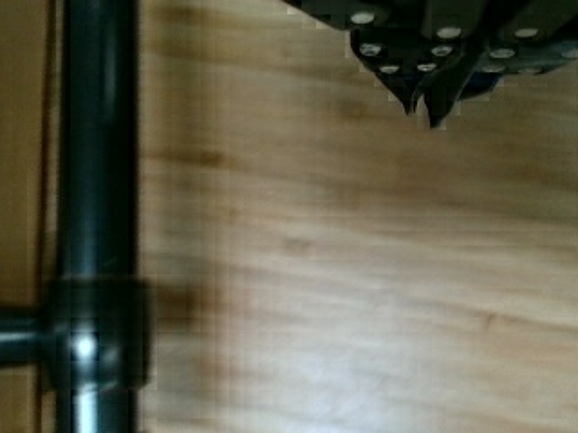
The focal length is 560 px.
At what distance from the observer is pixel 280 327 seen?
0.694 feet

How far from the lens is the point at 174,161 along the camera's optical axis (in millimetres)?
227

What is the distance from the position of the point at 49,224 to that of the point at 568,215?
197mm

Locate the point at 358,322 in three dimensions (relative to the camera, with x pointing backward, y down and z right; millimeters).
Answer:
(-208, 40, 26)

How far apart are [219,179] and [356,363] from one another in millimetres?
89

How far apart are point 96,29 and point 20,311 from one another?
0.257ft

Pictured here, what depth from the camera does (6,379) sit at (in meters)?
0.19

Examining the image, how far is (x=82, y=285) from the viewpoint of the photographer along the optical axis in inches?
5.68

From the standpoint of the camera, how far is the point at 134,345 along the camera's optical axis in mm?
144

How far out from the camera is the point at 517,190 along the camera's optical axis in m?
0.21

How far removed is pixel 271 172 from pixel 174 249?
4.9 centimetres

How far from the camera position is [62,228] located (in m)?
0.15

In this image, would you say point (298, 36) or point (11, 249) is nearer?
point (11, 249)

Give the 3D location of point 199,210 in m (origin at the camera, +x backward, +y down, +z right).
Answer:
(-0.222, -0.003, -0.035)

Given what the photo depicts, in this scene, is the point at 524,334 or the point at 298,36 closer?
the point at 524,334

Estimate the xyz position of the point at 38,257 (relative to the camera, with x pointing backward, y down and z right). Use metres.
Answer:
(-0.215, 0.015, -0.094)

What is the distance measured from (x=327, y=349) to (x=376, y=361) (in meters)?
0.02

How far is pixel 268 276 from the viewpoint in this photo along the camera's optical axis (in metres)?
0.21

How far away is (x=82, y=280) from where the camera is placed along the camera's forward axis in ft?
0.47

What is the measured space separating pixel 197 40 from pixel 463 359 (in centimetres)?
16.5
